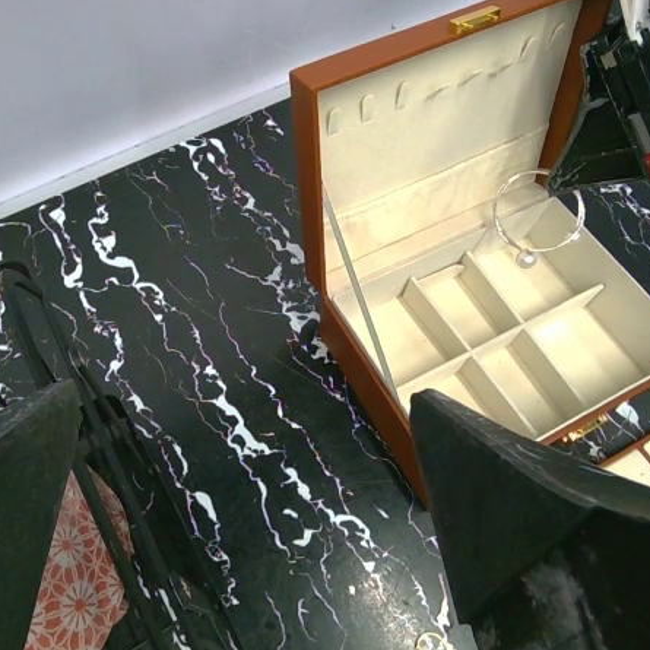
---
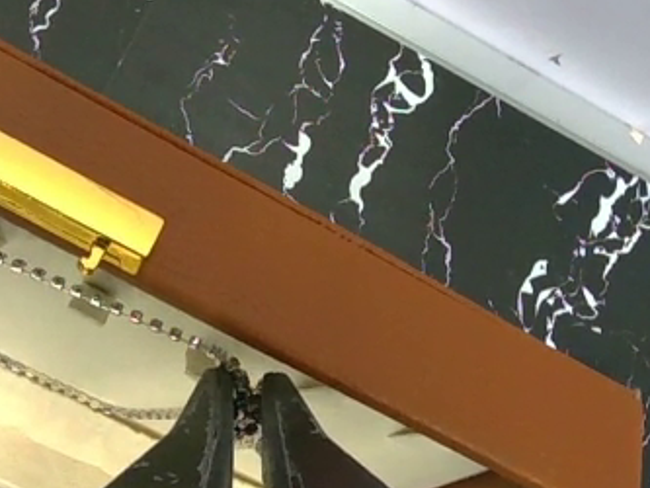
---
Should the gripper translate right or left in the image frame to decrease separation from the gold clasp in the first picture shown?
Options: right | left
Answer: right
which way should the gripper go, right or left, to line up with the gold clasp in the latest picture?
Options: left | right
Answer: left
